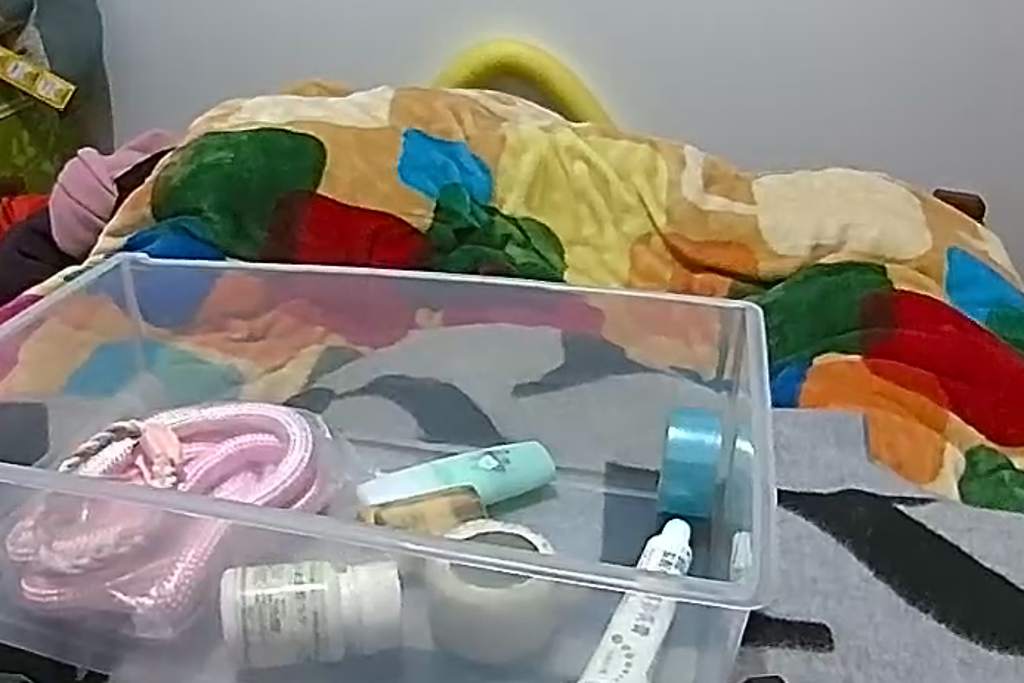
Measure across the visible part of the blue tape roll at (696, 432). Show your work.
True span: about 3.7 cm
Edges: (684, 517), (700, 409)
Apparent span = sqrt((700 - 684)^2 + (517 - 409)^2) = 109 px
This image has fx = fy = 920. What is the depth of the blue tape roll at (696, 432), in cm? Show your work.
Depth = focal length * true span / apparent span = 920 * 3.7 / 109 = 31.2 cm
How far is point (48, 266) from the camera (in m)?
1.080
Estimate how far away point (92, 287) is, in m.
0.351
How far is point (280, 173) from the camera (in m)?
0.786
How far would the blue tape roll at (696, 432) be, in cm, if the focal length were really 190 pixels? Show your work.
Depth = focal length * true span / apparent span = 190 * 3.7 / 109 = 6.4 cm
